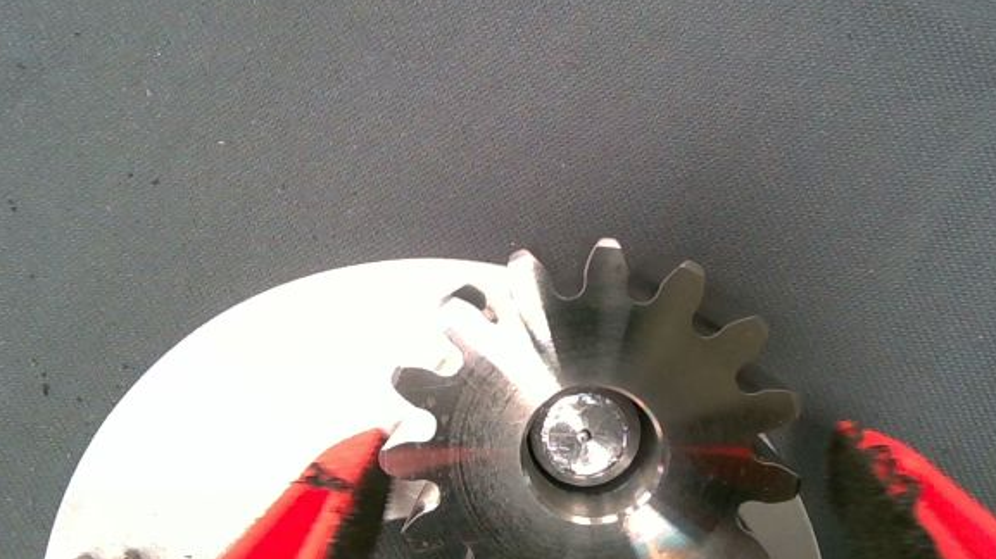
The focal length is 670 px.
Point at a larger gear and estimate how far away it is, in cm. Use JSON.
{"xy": [591, 459], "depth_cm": 8.1}
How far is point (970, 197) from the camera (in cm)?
11.2
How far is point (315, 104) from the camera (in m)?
0.113
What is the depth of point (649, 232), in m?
0.114
